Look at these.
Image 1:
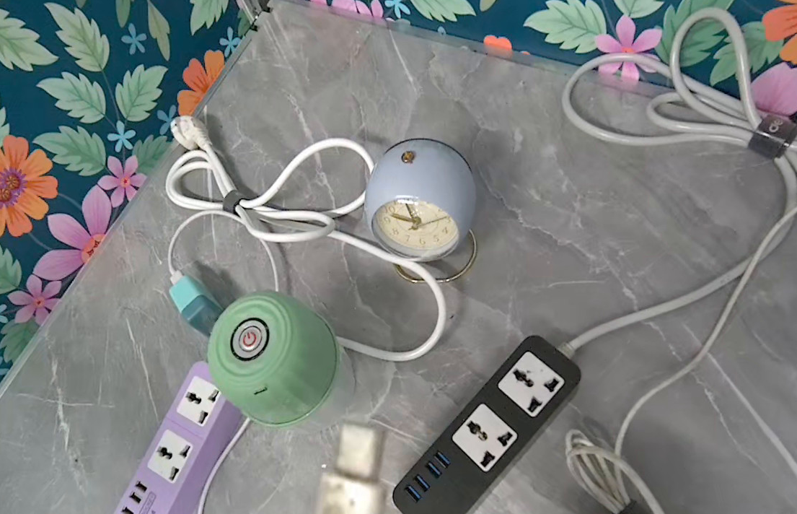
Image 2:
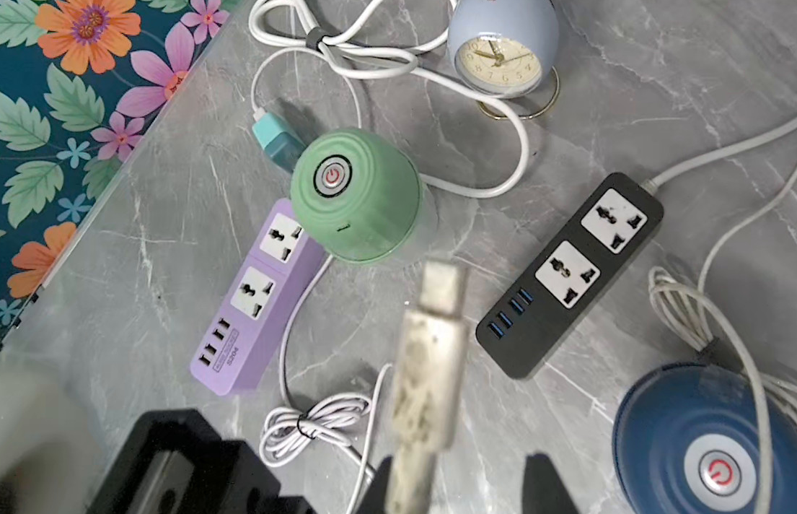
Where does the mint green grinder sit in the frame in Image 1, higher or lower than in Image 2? lower
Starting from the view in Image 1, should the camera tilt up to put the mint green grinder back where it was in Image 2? no
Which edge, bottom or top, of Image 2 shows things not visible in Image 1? bottom
